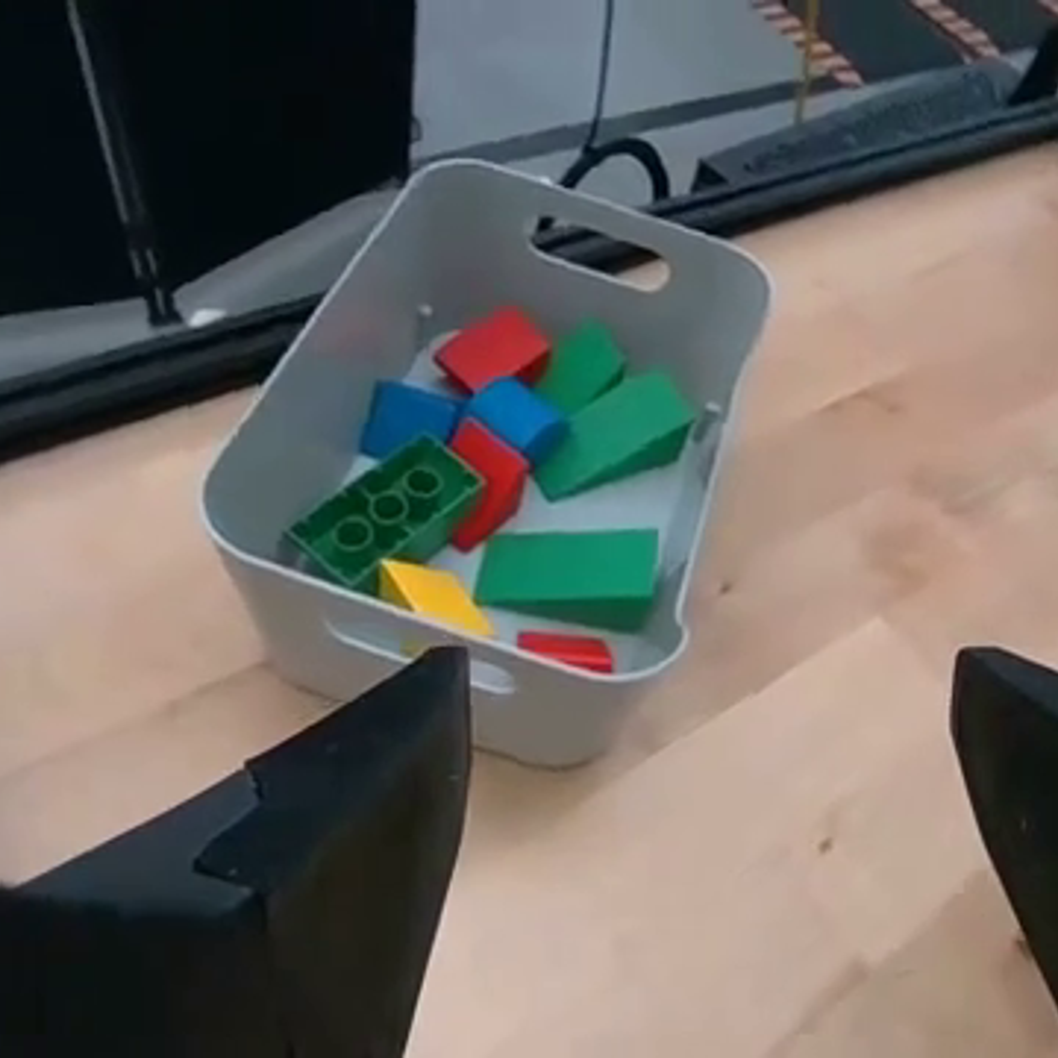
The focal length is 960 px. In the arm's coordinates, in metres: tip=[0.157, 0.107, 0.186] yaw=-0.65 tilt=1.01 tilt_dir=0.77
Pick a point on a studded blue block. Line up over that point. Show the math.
Studded blue block: pixel (509, 409)
Spot straight below the gripper: (491, 1024)
Gap right in the image: about -0.014 m
Gap up in the image: about 0.210 m
Image right, in the arm's axes = (cos(yaw), sin(yaw)) = (cos(-0.65), sin(-0.65)) = (0.796, -0.605)
Image up, in the arm's axes = (-sin(yaw), cos(yaw)) = (0.605, 0.796)
Move = gap right * image right + gap up * image up = -0.014 * (0.796, -0.605) + 0.210 * (0.605, 0.796) = (0.116, 0.176) m
Target = tip + move = (0.157, 0.107) + (0.116, 0.176) = (0.273, 0.283) m
Distance to move = sqrt(0.116^2 + 0.176^2) = 0.211 m
Lined up already (within 0.02 m)? 0.211 >= 0.02, so no
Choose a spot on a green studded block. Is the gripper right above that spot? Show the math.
Green studded block: pixel (392, 515)
Spot straight below the gripper: (491, 1024)
Gap right in the image: about -0.050 m
Gap up in the image: about 0.159 m
Image right, in the arm's axes = (cos(yaw), sin(yaw)) = (cos(-0.65), sin(-0.65)) = (0.796, -0.605)
Image up, in the arm's axes = (-sin(yaw), cos(yaw)) = (0.605, 0.796)
Move = gap right * image right + gap up * image up = -0.050 * (0.796, -0.605) + 0.159 * (0.605, 0.796) = (0.056, 0.157) m
Target = tip + move = (0.157, 0.107) + (0.056, 0.157) = (0.213, 0.264) m
Distance to move = sqrt(0.056^2 + 0.157^2) = 0.167 m
Lined up (within 0.02 m)? 0.167 >= 0.02, so no
